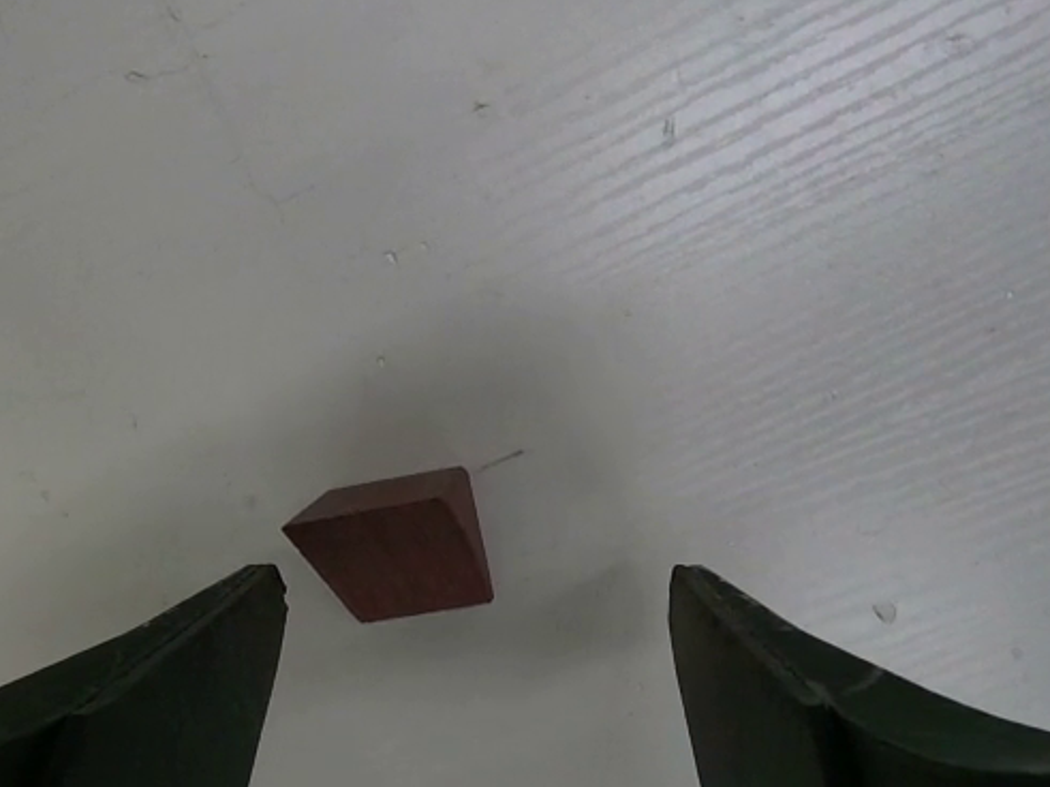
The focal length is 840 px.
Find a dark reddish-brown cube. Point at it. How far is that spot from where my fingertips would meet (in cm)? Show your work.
Where the fingertips would meet: pixel (469, 582), depth ≈ 14.9 cm
Dark reddish-brown cube: pixel (392, 546), depth ≈ 15.2 cm
Ahead = object depth − fingertip depth = 15.2 − 14.9 = 0.3 cm
Right of the fingertips ≈ -1.4 cm
Down from the fingertips ≈ -0.6 cm
Distance = √(ahead² + right² + down²) = √(0.3² + (-1.4)² + (-0.6)²) = 1.6 cm
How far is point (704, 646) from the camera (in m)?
0.124
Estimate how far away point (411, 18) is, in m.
0.148
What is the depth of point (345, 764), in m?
0.182
